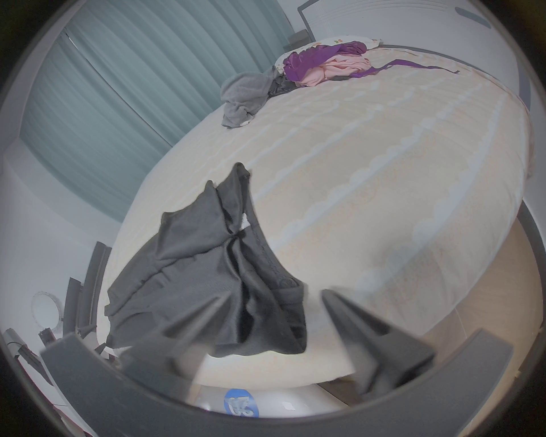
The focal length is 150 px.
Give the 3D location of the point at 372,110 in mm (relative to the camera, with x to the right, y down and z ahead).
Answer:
(153, -166, 166)

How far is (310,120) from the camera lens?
222mm

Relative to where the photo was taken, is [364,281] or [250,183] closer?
[364,281]

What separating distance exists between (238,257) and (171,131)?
1750 millimetres

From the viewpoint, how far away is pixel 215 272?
143 millimetres

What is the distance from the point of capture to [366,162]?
0.441 ft

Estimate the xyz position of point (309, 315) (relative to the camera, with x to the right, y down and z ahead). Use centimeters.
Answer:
(2.8, 7.2, 9.6)

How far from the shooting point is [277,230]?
0.488 ft

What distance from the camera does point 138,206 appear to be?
604 millimetres

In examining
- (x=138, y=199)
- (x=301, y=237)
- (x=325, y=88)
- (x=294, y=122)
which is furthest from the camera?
(x=138, y=199)

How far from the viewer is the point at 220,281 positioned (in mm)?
134

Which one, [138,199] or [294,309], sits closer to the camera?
[294,309]

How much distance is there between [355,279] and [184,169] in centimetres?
51.2

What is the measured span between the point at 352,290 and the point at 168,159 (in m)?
1.105

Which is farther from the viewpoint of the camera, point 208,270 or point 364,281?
point 208,270

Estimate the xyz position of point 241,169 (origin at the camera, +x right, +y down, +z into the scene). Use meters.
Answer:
(-0.047, -0.075, 0.215)

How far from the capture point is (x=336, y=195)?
13.5 centimetres

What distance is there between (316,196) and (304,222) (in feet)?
0.103

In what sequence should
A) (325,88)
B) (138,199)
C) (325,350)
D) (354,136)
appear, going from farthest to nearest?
1. (138,199)
2. (325,88)
3. (354,136)
4. (325,350)

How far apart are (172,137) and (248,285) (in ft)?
5.863

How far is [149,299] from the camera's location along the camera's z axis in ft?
0.578

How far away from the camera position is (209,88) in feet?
3.401

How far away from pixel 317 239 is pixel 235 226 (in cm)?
9.1
